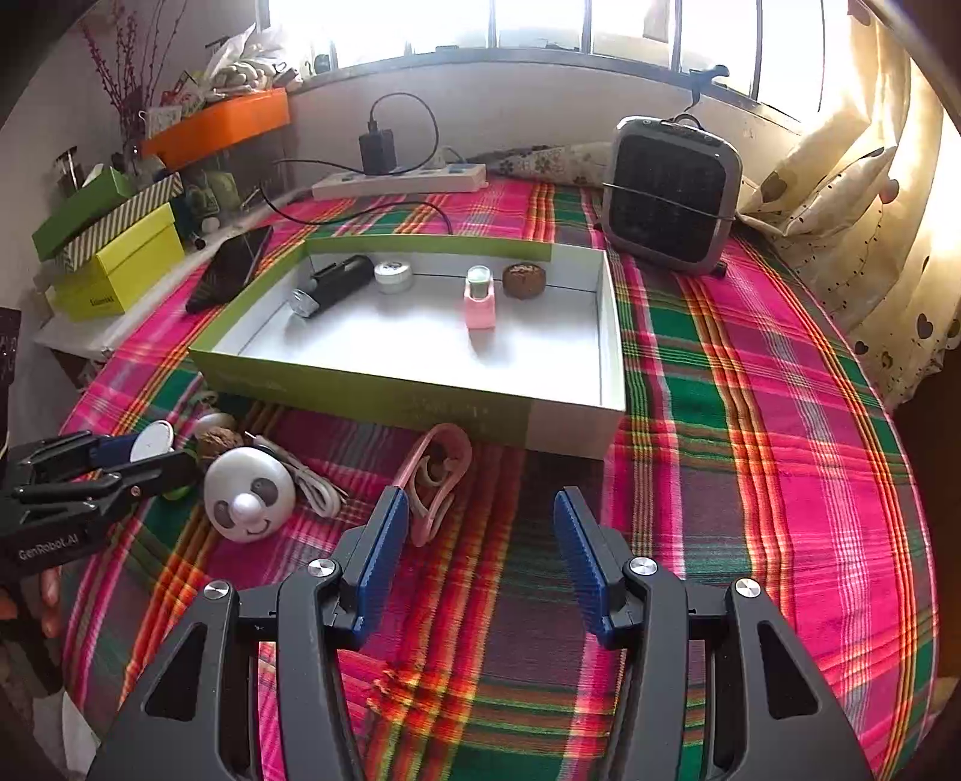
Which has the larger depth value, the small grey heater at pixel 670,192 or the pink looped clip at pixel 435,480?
the small grey heater
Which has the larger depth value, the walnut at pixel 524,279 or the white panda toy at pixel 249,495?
the walnut
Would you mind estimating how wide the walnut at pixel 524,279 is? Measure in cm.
approximately 2.9 cm
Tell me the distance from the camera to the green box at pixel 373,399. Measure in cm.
approximately 16.4 cm
